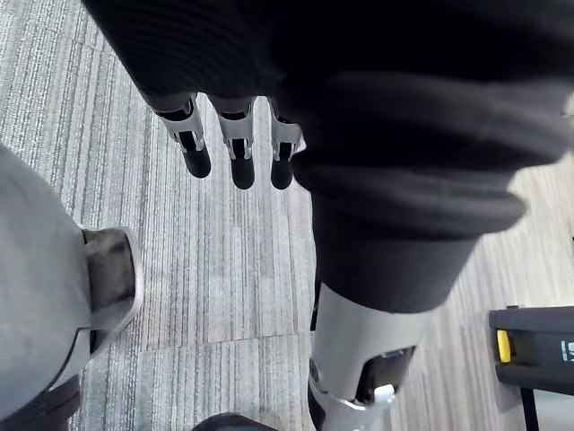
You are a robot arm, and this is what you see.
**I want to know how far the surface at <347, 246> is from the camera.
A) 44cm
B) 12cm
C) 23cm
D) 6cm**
D)

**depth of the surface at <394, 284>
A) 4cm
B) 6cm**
B)

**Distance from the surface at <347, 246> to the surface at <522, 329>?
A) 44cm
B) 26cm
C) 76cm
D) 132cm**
D)

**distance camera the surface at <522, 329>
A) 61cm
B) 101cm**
B)

